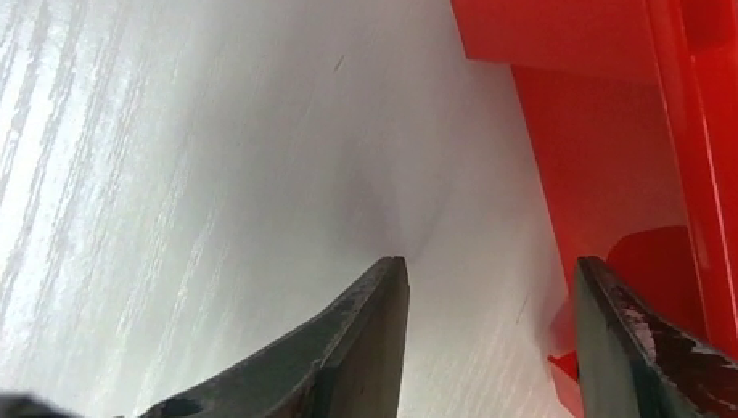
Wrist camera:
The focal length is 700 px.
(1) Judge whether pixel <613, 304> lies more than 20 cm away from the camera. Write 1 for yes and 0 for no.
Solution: 0
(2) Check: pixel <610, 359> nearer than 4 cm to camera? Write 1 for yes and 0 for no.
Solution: 0
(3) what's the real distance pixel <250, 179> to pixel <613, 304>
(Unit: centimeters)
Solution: 7.7 cm
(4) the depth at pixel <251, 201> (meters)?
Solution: 0.148 m
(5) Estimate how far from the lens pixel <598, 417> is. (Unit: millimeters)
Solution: 107 mm
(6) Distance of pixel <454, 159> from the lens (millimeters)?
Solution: 155 mm
